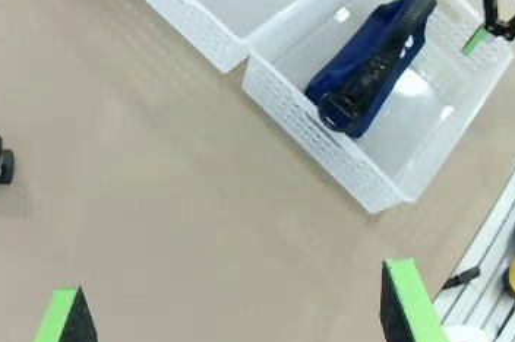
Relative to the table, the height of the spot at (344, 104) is 0.078 metres.
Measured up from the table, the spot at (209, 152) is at 0.000 metres.
